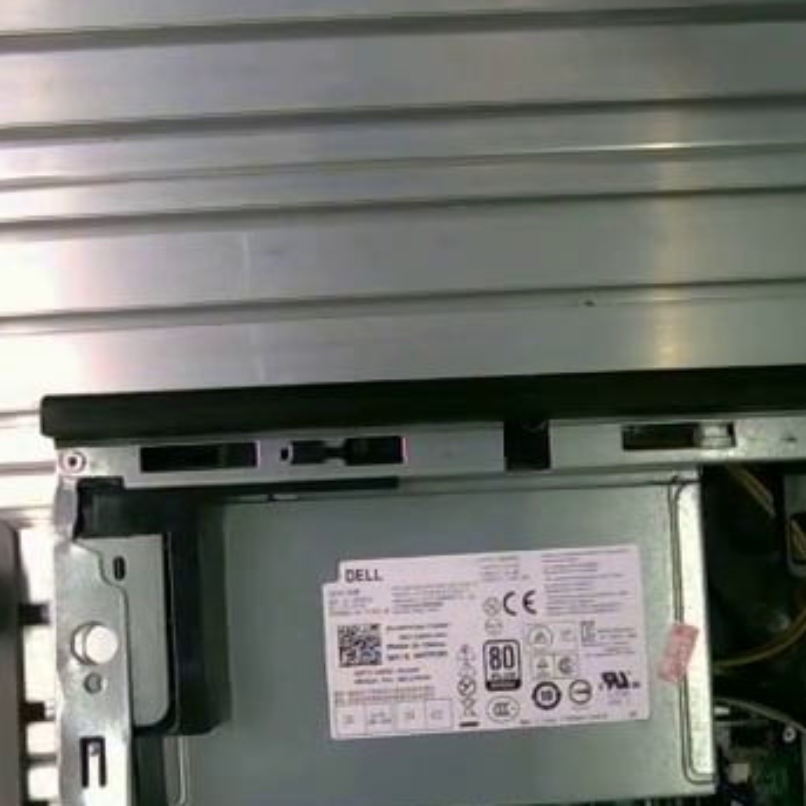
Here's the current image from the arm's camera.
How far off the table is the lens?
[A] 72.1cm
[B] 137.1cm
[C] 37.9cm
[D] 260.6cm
C

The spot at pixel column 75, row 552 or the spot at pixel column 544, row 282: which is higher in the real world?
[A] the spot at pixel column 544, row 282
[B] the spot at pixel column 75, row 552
B

